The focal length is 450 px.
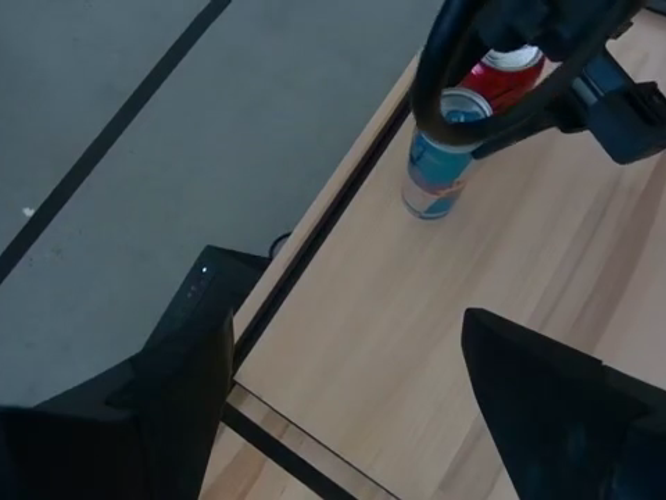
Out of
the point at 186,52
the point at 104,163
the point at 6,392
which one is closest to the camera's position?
the point at 6,392

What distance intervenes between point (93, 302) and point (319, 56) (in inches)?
43.44

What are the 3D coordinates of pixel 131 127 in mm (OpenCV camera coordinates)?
(-698, -424, 1529)

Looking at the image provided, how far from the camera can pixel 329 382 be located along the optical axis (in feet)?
1.300

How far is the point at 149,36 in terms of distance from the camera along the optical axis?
164.0cm

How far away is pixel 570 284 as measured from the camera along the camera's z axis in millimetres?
454

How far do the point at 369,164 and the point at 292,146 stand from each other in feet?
3.429

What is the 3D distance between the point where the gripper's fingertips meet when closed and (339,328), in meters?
0.304

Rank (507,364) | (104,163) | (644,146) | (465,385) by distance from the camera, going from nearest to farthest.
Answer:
(507,364), (644,146), (465,385), (104,163)

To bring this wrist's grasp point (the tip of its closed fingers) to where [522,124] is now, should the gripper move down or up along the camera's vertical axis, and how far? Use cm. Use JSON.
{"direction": "up", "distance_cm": 9.4}

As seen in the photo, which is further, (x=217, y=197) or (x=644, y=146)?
(x=217, y=197)

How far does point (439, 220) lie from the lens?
433 millimetres

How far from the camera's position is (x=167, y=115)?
5.029 ft

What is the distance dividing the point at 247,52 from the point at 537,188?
141.3 cm

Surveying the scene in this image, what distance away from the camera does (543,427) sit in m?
0.080

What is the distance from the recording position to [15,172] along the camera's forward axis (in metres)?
1.506

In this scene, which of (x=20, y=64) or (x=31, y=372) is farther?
(x=20, y=64)

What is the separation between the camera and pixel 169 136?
1.508 metres

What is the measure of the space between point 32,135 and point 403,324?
1667 mm

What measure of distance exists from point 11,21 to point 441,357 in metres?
2.117

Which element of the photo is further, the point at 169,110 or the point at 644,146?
the point at 169,110

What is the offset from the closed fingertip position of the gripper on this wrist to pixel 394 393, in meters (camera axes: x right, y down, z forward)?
(0.047, 0.105, 0.281)

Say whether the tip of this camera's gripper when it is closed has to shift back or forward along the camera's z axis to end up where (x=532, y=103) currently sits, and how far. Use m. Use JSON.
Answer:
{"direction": "forward", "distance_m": 0.138}

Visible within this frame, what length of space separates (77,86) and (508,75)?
5.584 feet

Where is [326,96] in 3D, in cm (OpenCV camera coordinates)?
(-2.2, -51.5, 151.6)

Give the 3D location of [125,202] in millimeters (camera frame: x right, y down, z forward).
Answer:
(-679, -156, 1446)

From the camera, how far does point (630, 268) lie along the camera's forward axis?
1.491 ft
